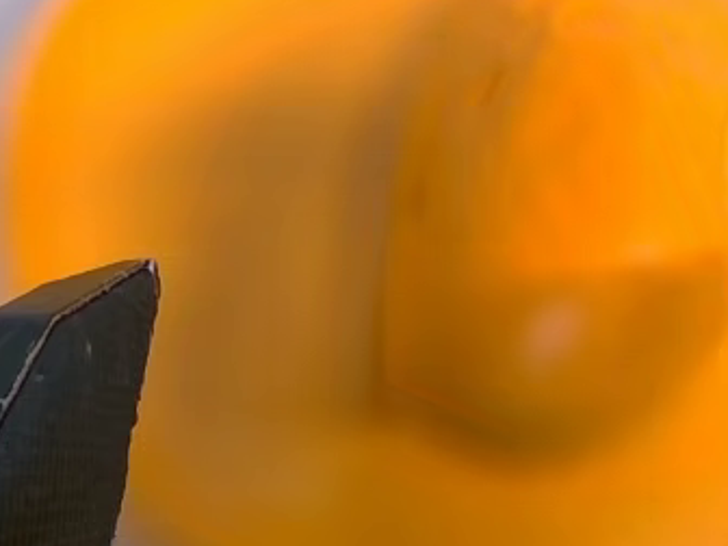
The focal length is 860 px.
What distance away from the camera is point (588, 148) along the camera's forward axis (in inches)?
4.63

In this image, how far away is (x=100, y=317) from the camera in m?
0.09

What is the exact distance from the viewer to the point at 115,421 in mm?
90

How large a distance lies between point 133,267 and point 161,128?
8.6 cm

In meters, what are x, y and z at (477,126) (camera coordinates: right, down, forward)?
(0.016, -0.021, 0.123)

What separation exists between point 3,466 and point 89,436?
0.02 metres

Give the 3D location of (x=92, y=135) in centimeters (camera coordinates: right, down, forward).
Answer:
(-5.4, -2.8, 17.0)

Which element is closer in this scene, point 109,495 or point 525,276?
point 109,495

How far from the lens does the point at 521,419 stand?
4.98 inches

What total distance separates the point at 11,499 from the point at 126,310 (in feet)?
0.10

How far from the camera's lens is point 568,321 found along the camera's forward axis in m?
0.12

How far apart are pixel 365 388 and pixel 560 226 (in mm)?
48

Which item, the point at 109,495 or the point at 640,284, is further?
the point at 640,284

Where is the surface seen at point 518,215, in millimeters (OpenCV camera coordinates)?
(21, -8, 117)

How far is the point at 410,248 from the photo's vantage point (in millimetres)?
129

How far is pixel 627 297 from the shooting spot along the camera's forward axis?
11.7 centimetres

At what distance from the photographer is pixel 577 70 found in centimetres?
12.0

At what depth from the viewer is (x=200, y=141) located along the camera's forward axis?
0.580 feet

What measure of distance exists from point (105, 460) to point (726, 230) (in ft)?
0.30
